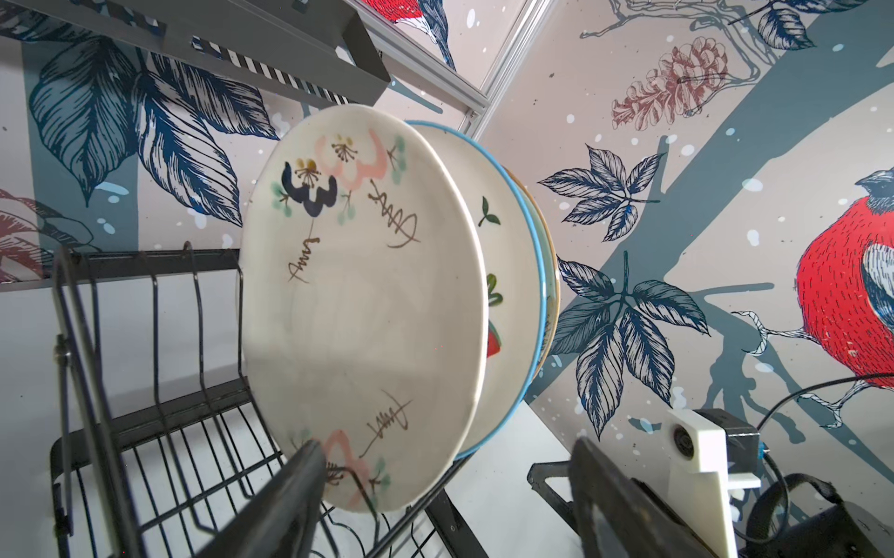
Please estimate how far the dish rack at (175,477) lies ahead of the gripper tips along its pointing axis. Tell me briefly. The dish rack at (175,477) is 12.8 centimeters ahead.
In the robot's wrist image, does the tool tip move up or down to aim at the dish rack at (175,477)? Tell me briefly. Should be down.
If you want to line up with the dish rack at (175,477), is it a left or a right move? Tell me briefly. Left, no doubt.
